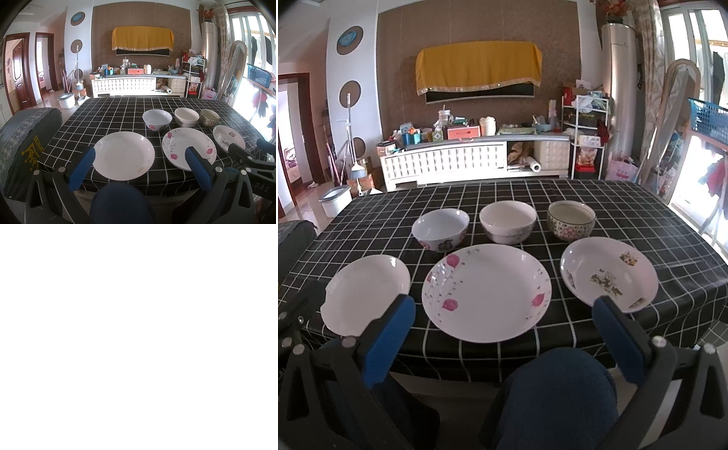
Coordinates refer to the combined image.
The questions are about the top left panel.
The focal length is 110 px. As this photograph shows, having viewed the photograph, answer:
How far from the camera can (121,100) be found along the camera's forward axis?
0.65m

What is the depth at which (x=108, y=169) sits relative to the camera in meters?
0.24

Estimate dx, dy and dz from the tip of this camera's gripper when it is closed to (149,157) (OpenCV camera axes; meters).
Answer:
(0.027, 0.077, 0.139)

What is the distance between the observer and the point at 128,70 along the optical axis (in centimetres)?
157.5

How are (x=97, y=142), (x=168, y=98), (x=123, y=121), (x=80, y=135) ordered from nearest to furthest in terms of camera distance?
(x=97, y=142), (x=80, y=135), (x=123, y=121), (x=168, y=98)

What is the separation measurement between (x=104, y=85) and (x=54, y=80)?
218.6 centimetres

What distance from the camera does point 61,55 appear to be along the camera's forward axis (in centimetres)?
205.7

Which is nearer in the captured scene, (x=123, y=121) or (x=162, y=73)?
(x=123, y=121)

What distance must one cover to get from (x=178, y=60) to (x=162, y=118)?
1.84 m

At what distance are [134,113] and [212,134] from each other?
1.211ft

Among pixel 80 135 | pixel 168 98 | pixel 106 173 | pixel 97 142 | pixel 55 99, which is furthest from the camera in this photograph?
pixel 55 99

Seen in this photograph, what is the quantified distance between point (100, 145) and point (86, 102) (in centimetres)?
44.2

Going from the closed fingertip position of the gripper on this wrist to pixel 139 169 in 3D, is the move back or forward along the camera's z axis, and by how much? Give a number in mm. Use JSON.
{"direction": "forward", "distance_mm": 112}

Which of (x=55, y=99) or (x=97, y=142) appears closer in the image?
(x=97, y=142)

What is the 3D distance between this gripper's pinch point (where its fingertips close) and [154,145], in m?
0.22

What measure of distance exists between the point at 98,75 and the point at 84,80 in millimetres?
408

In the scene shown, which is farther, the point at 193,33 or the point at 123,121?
the point at 193,33

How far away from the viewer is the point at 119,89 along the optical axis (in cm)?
173.2

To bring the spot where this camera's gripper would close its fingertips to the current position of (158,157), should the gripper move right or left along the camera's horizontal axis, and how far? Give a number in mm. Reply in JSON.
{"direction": "right", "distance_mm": 56}

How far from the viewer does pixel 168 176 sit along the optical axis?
0.23 metres

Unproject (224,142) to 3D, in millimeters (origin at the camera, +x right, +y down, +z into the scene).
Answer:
(330, 107, 303)

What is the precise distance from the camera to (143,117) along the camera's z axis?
0.38 m

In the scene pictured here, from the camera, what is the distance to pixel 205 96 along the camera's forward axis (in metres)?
1.69

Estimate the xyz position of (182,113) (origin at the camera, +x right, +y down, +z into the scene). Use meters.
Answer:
(0.190, -0.008, 0.437)

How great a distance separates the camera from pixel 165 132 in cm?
38.7

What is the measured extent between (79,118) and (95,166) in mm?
318

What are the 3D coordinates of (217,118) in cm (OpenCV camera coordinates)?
(36.2, 1.3, 39.4)
